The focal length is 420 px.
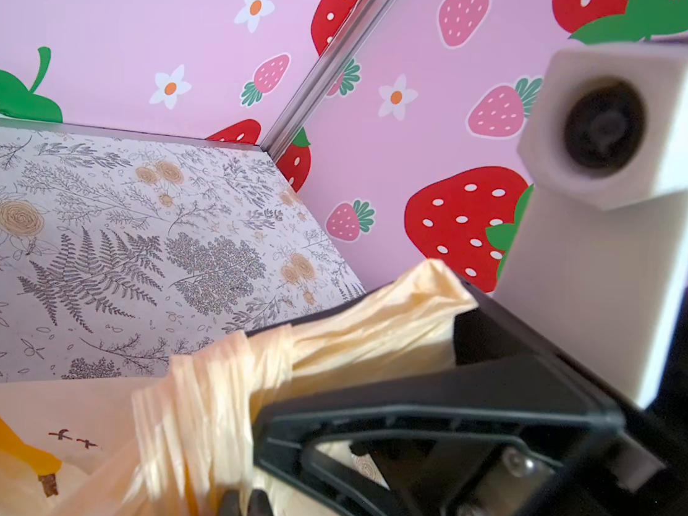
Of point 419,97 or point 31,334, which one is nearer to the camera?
point 31,334

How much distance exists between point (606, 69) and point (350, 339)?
0.286 feet

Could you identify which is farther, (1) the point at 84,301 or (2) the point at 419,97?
(2) the point at 419,97

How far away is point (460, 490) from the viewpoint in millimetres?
121

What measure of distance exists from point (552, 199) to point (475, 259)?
0.552 meters

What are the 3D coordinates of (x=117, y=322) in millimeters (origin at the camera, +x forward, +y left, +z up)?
(326, 198, -53)

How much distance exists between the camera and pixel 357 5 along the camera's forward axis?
688 mm

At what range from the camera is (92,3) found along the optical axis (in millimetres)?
381

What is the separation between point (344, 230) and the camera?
0.771 m

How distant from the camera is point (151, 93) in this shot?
51.4 centimetres

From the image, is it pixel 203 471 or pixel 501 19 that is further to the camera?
pixel 501 19

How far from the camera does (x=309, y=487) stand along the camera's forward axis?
0.343 feet

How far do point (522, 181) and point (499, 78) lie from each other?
13.5cm

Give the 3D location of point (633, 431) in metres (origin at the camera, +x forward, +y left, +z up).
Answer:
(0.121, -0.069, -0.041)

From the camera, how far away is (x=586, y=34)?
592 mm

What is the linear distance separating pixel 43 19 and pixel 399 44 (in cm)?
50.3

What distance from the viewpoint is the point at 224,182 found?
0.584m
